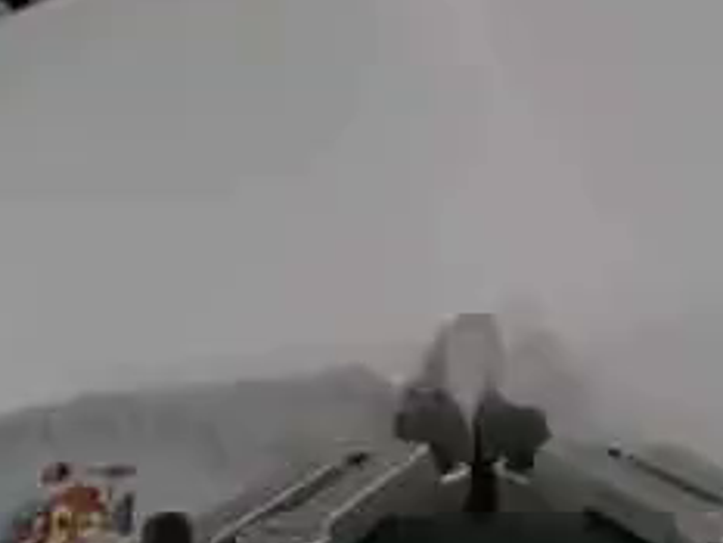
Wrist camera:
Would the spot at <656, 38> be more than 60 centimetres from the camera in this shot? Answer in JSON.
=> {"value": false}
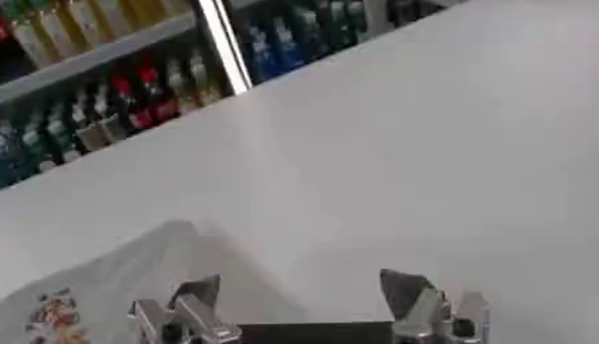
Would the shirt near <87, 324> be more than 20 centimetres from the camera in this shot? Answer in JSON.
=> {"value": true}
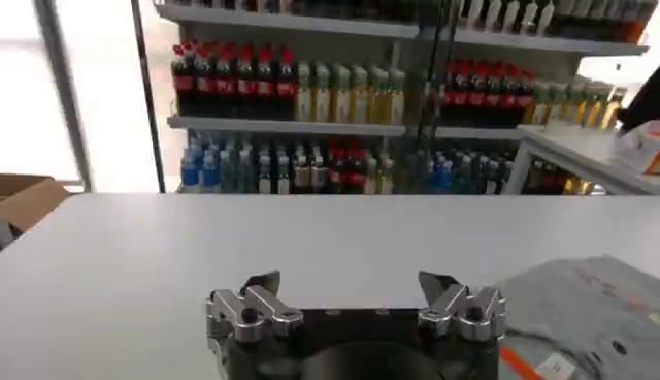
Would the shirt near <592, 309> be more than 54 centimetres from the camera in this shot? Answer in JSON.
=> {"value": false}
